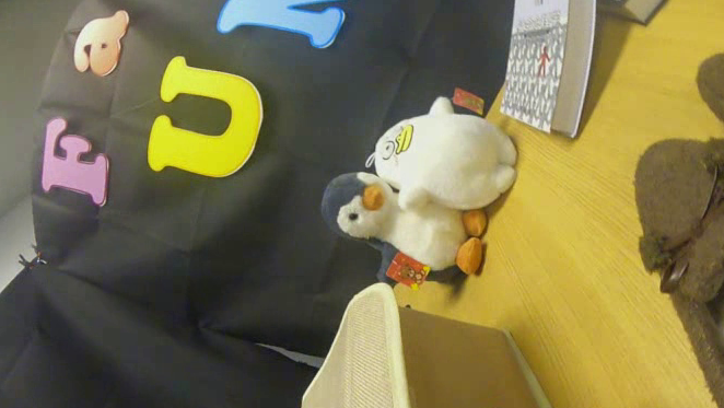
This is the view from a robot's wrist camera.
I'm wondering how far the point at (482, 132) is from the wooden table at (569, 278). No need to be exact.
The straight-line distance between the wooden table at (569, 278) and the point at (482, 132) is 25 cm.
Which is closer to where the photo was taken from, the point at (611, 163) or the point at (482, 132)?
Between the point at (611, 163) and the point at (482, 132), the one that comes first in depth is the point at (611, 163).
The wooden table at (569, 278) is how far from the camera? No need to be exact.
The camera depth at the wooden table at (569, 278) is 29 cm.
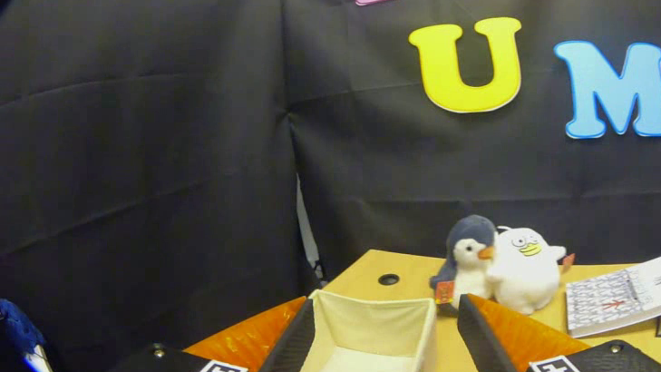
I'm wondering how far the white duck at (523, 269) is from the grey penguin at (469, 260). No need to be exact.
The straight-line distance between the grey penguin at (469, 260) and the white duck at (523, 269) is 11 cm.
Which is closer to where the photo was taken from, the point at (485, 183) or the grey penguin at (469, 260)?
Between the point at (485, 183) and the grey penguin at (469, 260), the one that comes first in depth is the grey penguin at (469, 260).
The white duck at (523, 269) is how far from the camera? No need to be exact.
The camera depth at the white duck at (523, 269) is 41 cm.
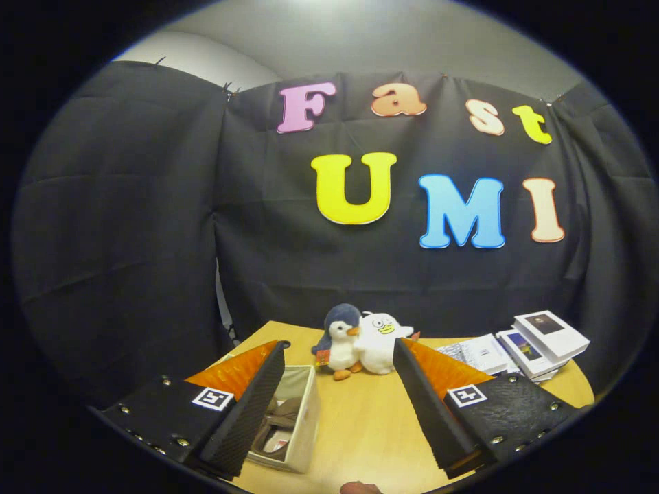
I'm wondering how far the point at (154, 210) is from the white duck at (382, 340). No need to be exact.
The straight-line distance between the white duck at (382, 340) and the point at (154, 210) is 81 cm.
Which is closer to where the photo was taken from, the white duck at (382, 340) or the black cloth wall at (167, 226)?
Between the white duck at (382, 340) and the black cloth wall at (167, 226), the one that comes first in depth is the white duck.
The point at (221, 200) is how far from the camera? No need to be exact.
The camera depth at the point at (221, 200) is 79 cm.
